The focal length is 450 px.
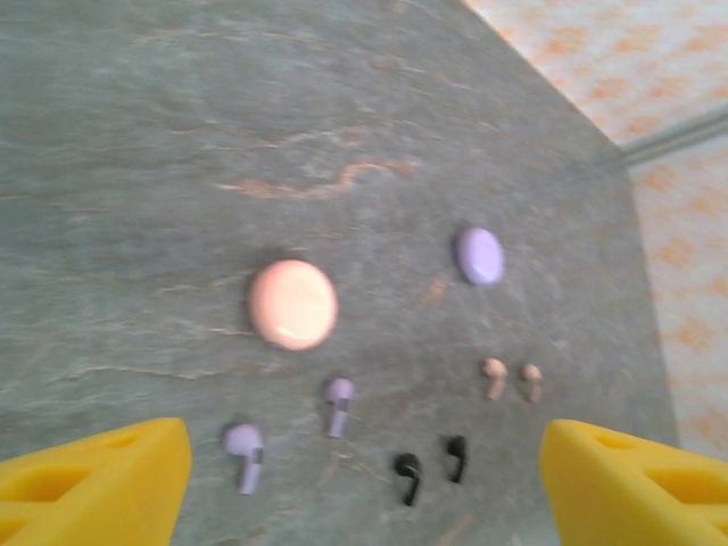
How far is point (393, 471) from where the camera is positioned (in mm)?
285

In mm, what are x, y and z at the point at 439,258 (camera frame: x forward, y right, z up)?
(362, 66, 12)

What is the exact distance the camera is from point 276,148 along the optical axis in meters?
0.276

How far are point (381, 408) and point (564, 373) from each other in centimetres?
26.7

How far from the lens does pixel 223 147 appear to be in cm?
25.2

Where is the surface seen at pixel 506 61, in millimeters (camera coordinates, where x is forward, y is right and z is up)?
(536, 179, 256)

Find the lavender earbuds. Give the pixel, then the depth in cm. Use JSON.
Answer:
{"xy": [338, 400], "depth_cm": 25.5}

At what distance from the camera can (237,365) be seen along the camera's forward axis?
0.230 m

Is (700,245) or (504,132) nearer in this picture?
(504,132)

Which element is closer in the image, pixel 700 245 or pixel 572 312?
pixel 572 312

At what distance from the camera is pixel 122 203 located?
0.686 feet

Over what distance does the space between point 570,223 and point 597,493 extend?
54.4 centimetres

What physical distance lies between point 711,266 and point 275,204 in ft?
2.519

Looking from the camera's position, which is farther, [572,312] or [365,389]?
[572,312]

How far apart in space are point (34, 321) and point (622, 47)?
718 millimetres

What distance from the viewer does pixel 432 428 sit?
316 millimetres

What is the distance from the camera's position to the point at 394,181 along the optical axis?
0.345 metres

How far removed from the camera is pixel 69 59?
0.679 ft
